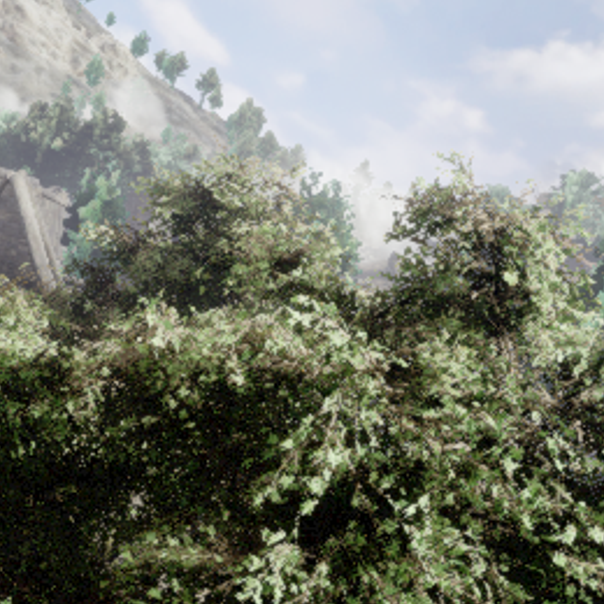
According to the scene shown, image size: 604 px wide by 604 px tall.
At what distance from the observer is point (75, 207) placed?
39153 millimetres

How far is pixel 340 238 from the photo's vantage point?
125 ft

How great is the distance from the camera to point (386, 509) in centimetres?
415

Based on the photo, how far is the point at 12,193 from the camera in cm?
2165

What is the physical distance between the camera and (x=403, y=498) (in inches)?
154

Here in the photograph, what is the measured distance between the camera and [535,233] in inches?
241

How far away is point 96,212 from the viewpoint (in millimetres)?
38084

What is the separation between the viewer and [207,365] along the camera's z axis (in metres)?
4.72
